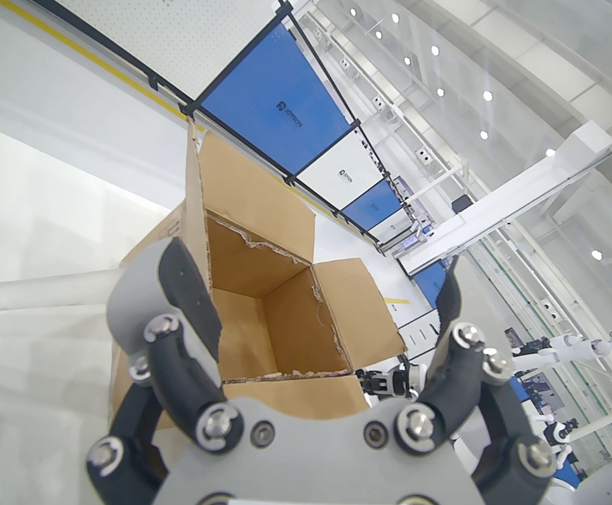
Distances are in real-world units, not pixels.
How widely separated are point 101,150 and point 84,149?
85mm

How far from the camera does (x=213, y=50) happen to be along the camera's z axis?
1.89 metres

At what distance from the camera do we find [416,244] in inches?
219.67

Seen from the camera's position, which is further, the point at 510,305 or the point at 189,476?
the point at 510,305

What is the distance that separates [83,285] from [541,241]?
7.41 meters

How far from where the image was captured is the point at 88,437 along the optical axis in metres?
0.28

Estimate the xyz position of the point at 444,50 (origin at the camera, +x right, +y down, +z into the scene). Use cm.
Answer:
(286.2, -420.0, 518.3)

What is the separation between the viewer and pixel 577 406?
4973 millimetres

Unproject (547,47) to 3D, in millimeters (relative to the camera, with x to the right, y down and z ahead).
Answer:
(4089, -3475, 3925)

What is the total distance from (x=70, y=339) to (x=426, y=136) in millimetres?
7255

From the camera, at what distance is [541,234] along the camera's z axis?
5.44 m

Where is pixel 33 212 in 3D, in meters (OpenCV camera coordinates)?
(-0.368, -0.053, 0.355)

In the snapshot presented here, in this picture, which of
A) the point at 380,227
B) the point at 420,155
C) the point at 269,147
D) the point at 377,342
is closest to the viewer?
the point at 377,342

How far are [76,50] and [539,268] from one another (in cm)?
771.7

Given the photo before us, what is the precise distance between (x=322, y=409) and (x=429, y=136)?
7147 mm

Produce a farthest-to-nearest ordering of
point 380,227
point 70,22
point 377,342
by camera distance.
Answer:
1. point 380,227
2. point 70,22
3. point 377,342

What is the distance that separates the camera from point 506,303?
5.73m

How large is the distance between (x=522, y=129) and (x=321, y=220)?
4540 mm

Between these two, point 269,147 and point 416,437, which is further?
point 269,147

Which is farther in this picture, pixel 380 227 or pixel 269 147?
pixel 380 227

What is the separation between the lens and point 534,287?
5.54 m

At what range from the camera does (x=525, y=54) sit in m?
4.06

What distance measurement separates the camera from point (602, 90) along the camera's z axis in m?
3.53
